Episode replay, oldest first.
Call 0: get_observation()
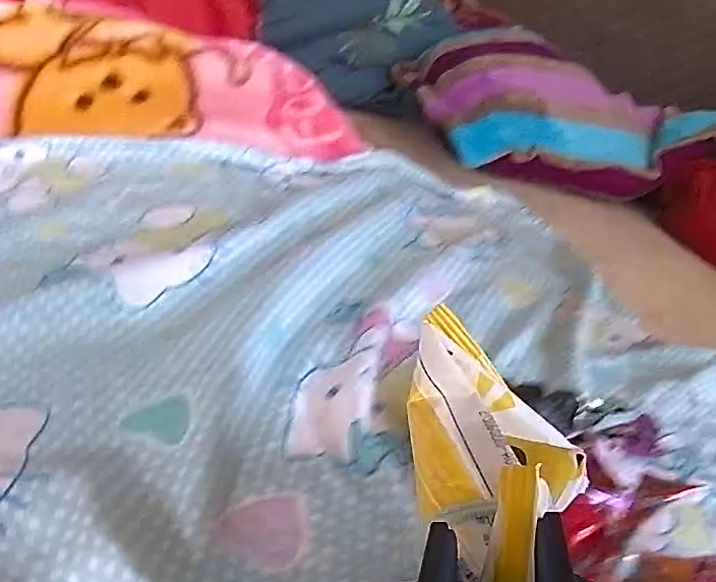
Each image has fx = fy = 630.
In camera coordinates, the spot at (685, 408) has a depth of 35.2cm.
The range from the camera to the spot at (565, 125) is 74.1cm.
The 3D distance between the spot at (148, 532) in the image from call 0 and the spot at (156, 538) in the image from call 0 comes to 0.3cm.
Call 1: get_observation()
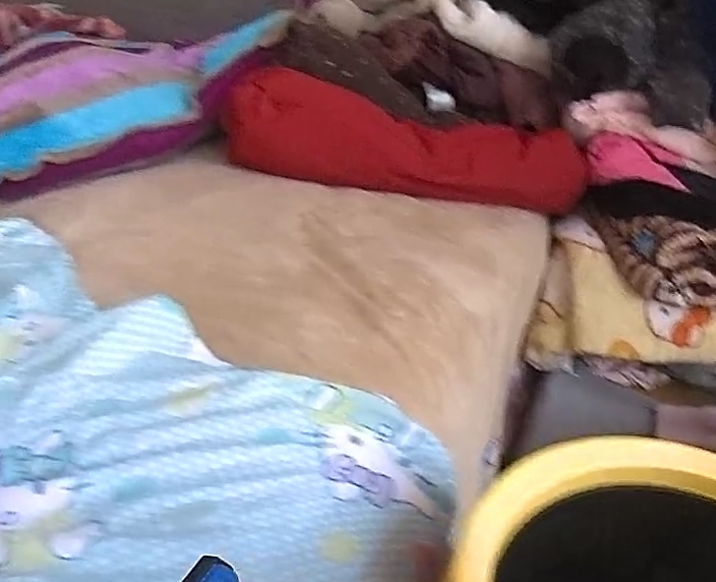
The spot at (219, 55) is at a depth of 90.1cm.
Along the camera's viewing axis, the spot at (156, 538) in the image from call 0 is 18.8cm out.
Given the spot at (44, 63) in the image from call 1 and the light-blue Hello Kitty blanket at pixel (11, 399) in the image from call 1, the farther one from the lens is the spot at (44, 63) in the image from call 1.
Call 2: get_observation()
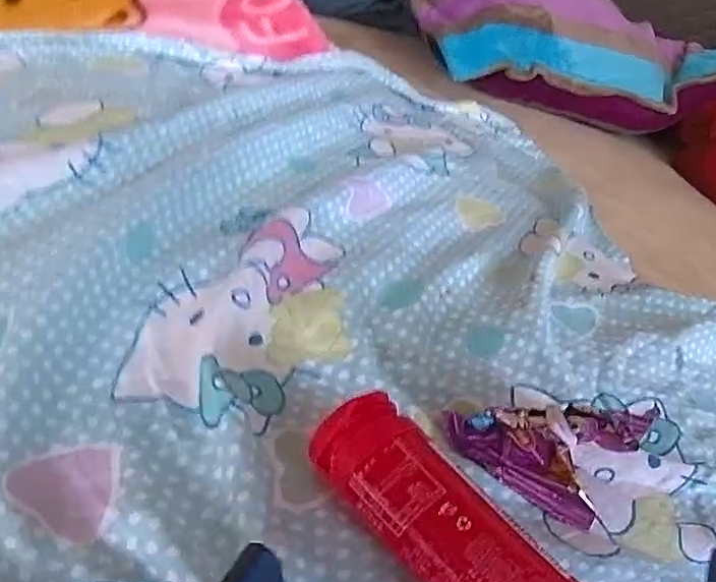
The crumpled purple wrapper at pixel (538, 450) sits 21.1cm from the camera.
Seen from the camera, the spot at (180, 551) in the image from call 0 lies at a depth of 18.7cm.
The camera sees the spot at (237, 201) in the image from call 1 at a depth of 73.5cm.
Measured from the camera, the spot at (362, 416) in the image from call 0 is 27.2cm away.
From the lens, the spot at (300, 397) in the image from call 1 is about 36.4cm away.
